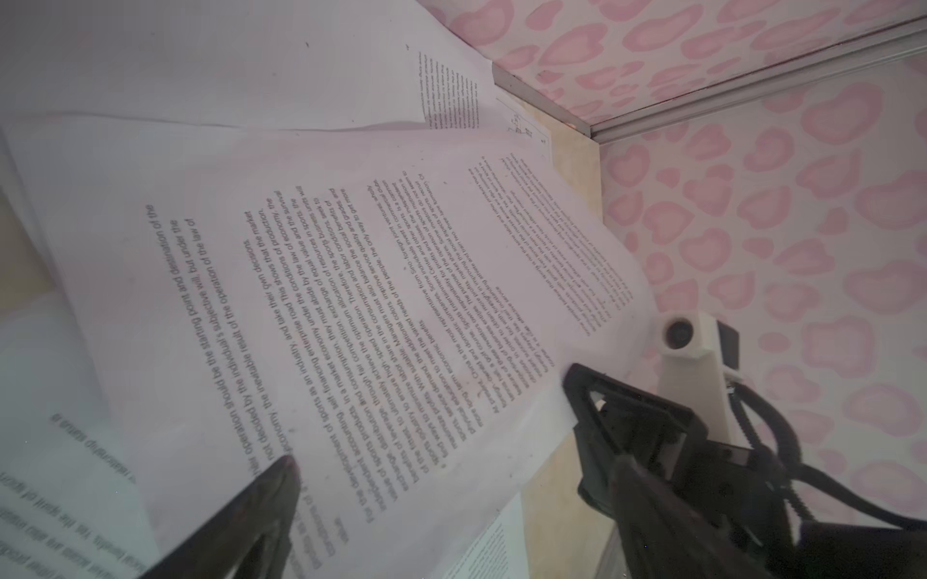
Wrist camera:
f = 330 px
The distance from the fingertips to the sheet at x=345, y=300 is 10 cm.
